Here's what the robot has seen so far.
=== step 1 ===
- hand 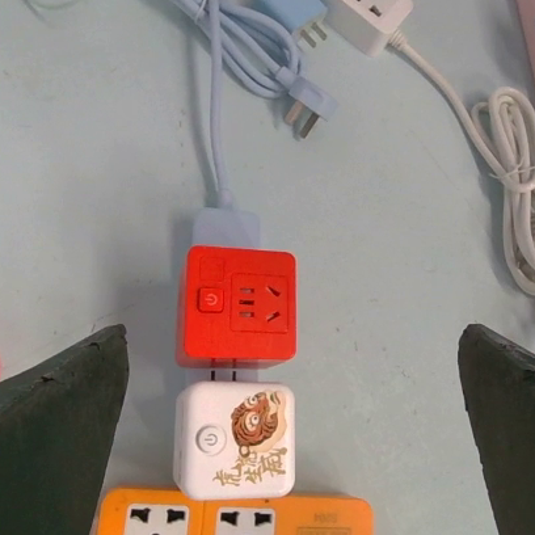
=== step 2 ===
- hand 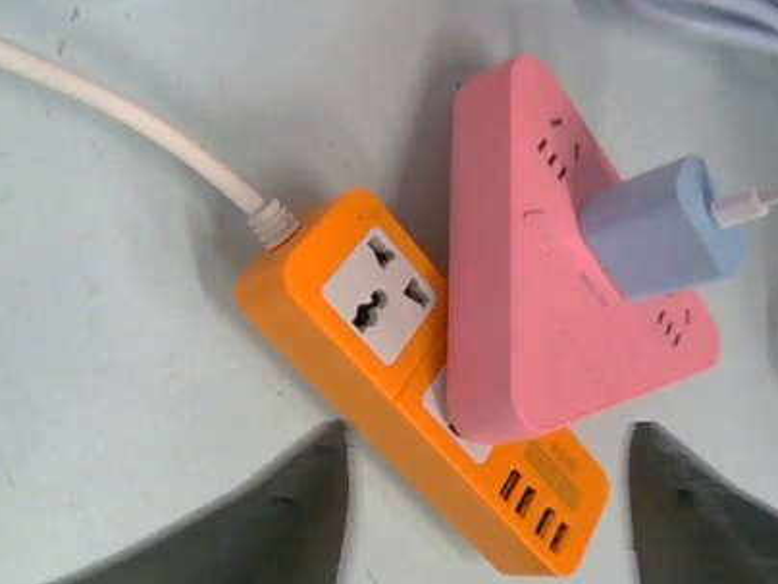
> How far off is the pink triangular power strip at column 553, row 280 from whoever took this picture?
28.1 cm.
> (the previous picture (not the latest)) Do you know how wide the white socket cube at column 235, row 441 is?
5.9 cm.
